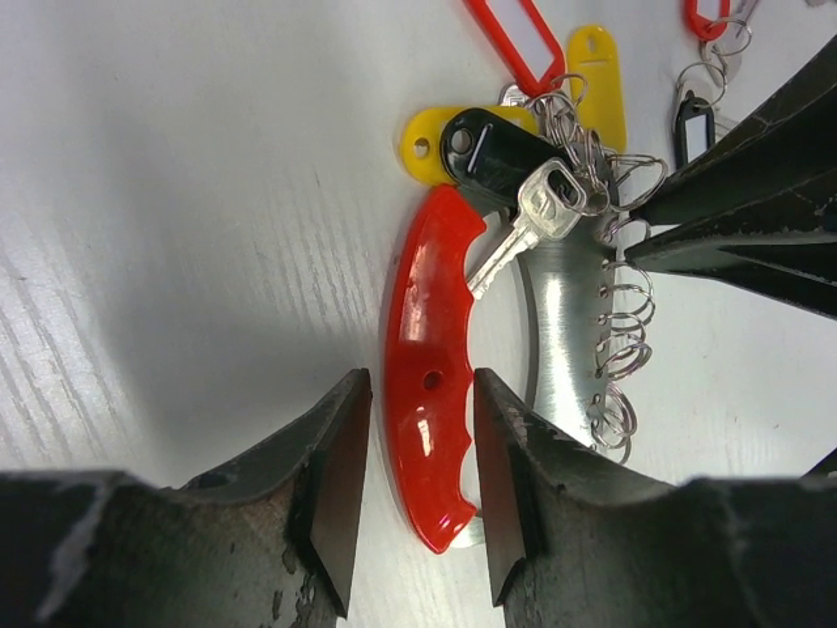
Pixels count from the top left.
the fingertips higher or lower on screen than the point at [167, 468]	higher
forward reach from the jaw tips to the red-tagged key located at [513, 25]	3.6 in
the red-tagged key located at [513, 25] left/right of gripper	right
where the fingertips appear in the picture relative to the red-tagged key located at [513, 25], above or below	below
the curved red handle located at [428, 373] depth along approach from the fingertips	0.2 in
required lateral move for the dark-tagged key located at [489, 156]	right
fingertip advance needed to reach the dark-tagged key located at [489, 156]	2.0 in
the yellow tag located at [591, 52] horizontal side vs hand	right
